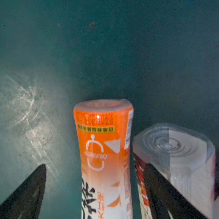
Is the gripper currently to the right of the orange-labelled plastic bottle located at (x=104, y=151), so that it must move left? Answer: Nope
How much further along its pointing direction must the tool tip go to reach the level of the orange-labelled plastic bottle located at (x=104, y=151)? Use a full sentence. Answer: Projected onto the approach axis, the distance from the fingertips to the orange-labelled plastic bottle located at (x=104, y=151) comes to 0.5 in.
